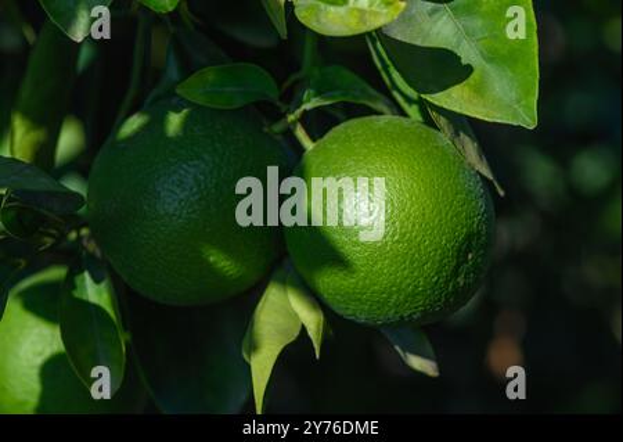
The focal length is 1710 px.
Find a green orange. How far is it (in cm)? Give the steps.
Location: (413, 225)
Opposite edges: (388, 117), (404, 322)
Apparent size = √((404 - 388)² + (322 - 117)²) = 206 px
True size ≈ 7.0 cm
Depth = focal length · true size / apparent size = 1710 · 7.0 / 206 = 58.1 cm
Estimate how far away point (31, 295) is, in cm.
67.5
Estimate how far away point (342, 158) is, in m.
0.587
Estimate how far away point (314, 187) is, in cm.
58.7
